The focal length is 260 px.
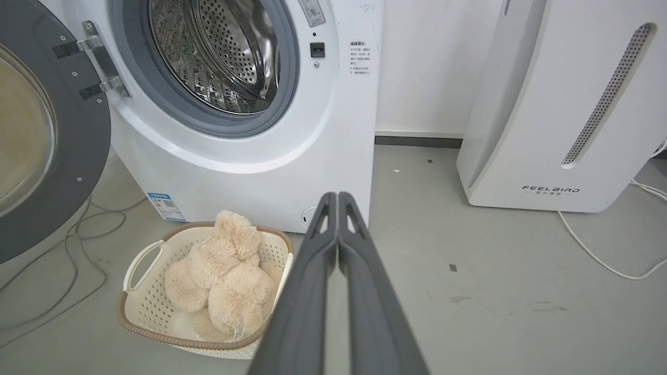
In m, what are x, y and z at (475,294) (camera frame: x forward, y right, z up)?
(0.576, 0.326, -0.249)

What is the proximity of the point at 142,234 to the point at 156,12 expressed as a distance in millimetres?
605

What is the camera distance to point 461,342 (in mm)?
501

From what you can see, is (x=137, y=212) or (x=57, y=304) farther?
(x=137, y=212)

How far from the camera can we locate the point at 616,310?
51.5 cm

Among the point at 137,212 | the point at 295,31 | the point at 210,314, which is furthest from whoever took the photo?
the point at 137,212

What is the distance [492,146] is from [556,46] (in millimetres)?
258

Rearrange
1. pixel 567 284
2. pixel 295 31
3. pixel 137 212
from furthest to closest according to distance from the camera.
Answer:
pixel 137 212 → pixel 567 284 → pixel 295 31

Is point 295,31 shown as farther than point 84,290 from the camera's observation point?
No

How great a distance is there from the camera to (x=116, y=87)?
501mm

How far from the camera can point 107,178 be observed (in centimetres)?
100.0

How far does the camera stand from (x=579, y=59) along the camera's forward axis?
17.76 inches

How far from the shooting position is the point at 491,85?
628 mm

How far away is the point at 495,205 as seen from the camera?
746 millimetres

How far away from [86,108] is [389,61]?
2.600 ft

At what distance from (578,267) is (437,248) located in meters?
0.331

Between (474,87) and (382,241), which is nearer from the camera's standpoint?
(382,241)

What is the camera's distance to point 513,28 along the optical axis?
52.0cm

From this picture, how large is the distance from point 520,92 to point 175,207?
2.906 feet

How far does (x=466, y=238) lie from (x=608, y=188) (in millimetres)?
379

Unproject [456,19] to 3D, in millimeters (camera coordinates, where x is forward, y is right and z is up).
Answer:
(733, 362, 481)

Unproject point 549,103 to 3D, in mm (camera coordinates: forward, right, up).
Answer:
(516, 448, 167)

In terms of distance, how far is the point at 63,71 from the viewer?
0.406 metres
